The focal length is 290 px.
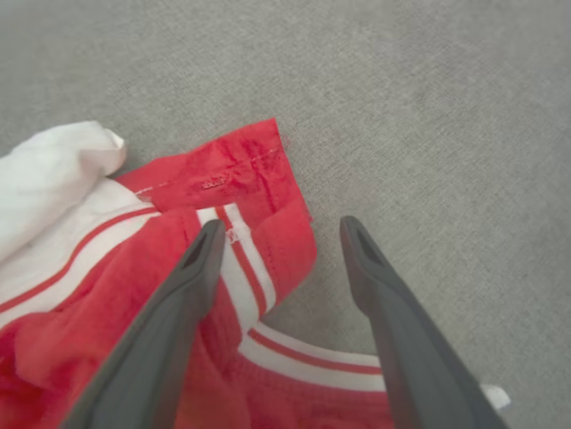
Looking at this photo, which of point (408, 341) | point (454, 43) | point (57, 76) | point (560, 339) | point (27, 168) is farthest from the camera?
point (454, 43)

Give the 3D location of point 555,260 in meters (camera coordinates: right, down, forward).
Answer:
(0.155, 0.026, 0.157)

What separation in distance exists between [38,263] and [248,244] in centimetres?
8.8

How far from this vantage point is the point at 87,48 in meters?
0.178

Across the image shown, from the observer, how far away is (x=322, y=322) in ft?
0.435

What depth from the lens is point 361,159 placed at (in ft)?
0.526

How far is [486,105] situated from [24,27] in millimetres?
315

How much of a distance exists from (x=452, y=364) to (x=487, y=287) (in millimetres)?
118

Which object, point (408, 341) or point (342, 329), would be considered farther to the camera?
point (342, 329)

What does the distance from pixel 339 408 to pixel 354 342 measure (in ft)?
0.087

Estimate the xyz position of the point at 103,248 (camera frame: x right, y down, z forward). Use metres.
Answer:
(-0.075, 0.014, 0.122)

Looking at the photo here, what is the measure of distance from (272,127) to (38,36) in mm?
173

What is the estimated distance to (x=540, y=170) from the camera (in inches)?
6.80

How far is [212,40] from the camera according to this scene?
0.184 meters

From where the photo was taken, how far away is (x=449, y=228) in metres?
0.153

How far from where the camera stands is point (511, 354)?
0.461 ft

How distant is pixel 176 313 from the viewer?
6.9 centimetres

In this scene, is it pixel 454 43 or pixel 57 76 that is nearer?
pixel 57 76

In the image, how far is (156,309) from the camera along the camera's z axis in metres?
0.069

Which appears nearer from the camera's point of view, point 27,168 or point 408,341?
point 408,341

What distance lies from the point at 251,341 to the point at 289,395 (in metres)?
0.027

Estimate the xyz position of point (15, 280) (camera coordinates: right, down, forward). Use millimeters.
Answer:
(-109, 27, 118)

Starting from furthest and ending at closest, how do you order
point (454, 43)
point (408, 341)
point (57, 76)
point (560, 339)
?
point (454, 43)
point (57, 76)
point (560, 339)
point (408, 341)
